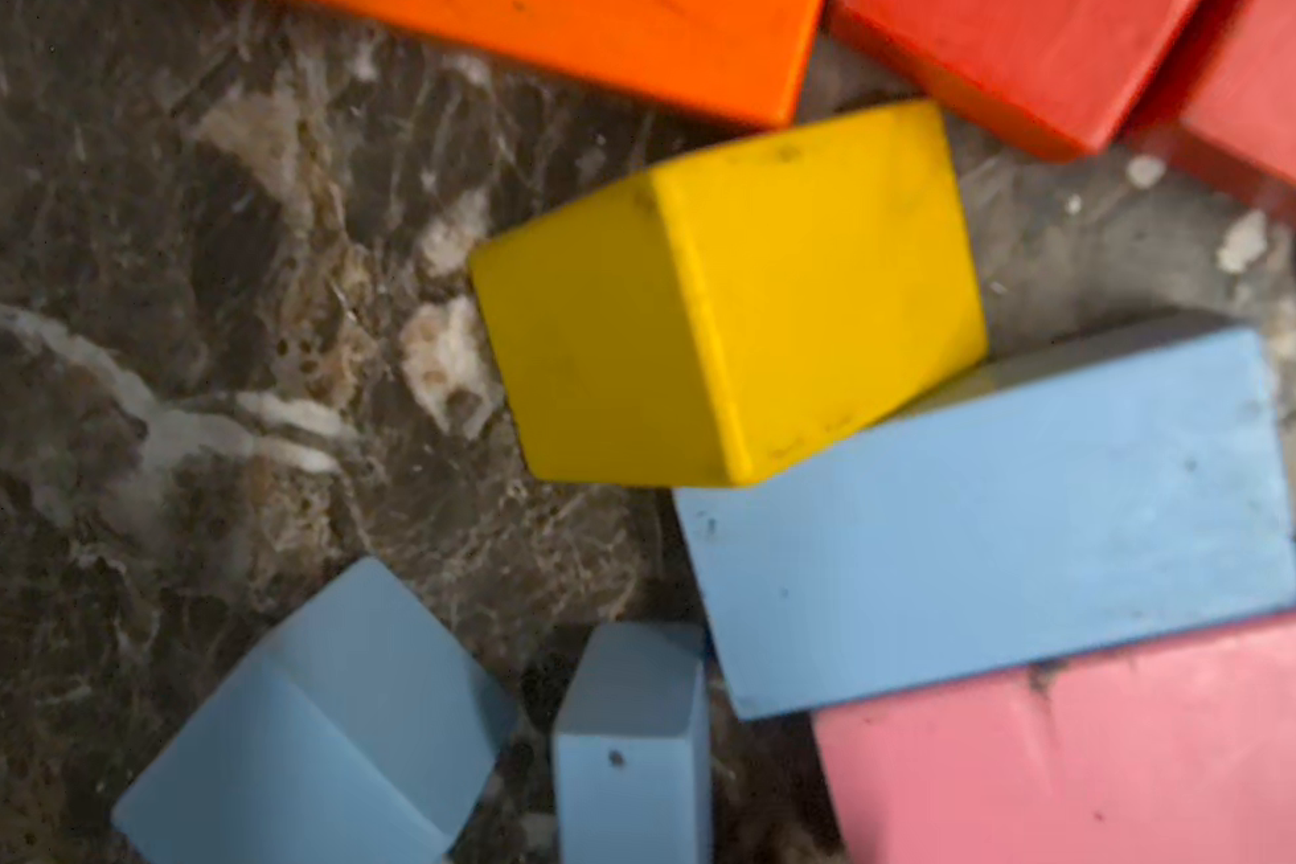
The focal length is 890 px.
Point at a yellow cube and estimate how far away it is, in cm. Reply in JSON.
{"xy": [717, 315], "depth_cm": 8.1}
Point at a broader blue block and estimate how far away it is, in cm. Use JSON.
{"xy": [1061, 514], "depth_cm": 9.2}
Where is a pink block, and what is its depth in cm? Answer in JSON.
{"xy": [1185, 761], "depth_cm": 9.5}
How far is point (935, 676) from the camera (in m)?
0.097
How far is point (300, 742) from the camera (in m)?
0.095
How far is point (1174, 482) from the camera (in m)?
0.089
